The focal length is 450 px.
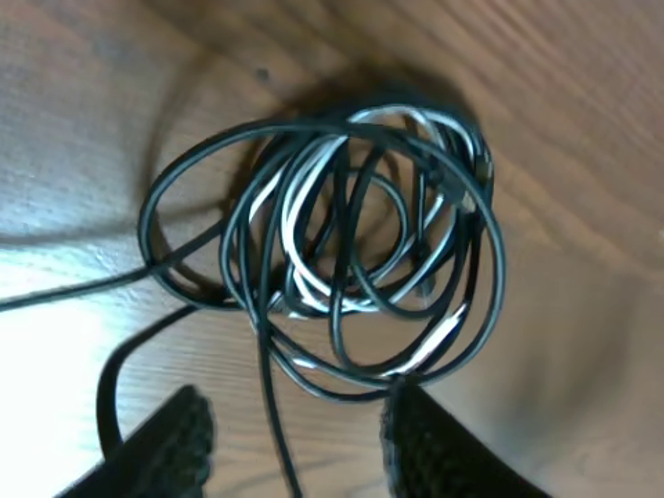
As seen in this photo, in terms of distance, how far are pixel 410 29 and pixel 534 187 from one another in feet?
0.41

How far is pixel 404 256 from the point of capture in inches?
9.00

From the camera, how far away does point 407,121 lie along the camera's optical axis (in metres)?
0.20

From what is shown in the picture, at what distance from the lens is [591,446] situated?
48.4 centimetres

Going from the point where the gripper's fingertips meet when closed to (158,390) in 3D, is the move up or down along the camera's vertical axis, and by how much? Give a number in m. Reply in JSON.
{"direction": "down", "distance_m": 0.034}

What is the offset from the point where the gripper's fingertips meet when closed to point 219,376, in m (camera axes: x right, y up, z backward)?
(-0.049, -0.031, -0.128)

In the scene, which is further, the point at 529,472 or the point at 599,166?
the point at 529,472

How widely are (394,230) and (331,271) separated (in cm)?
4.0

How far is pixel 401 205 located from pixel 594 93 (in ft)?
0.43

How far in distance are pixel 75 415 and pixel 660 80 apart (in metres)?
0.36

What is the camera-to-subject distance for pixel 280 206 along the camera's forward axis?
0.17 m

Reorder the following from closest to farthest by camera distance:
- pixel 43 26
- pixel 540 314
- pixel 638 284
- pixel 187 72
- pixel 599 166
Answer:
pixel 43 26
pixel 187 72
pixel 599 166
pixel 540 314
pixel 638 284

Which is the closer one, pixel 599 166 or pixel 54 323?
pixel 54 323

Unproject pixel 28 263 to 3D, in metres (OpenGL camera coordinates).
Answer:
(-0.113, -0.005, -0.158)

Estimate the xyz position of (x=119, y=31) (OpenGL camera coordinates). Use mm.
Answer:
(-69, 71, -140)

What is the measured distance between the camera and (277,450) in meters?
0.27

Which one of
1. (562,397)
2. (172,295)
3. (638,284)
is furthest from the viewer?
(562,397)

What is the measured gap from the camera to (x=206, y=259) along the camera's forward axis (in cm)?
19.0

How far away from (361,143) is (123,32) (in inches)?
3.91

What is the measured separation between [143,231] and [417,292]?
146 millimetres

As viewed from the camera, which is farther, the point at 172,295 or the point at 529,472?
the point at 529,472

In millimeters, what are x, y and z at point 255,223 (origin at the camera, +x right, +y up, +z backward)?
(-33, 11, -188)

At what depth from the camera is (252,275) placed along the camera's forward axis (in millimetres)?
187

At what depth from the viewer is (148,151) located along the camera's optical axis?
16.1 cm

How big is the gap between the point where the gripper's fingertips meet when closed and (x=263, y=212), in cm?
10.6

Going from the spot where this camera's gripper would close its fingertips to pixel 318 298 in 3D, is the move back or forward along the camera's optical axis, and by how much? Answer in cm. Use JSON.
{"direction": "forward", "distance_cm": 10.2}

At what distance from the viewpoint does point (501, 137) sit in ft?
0.77
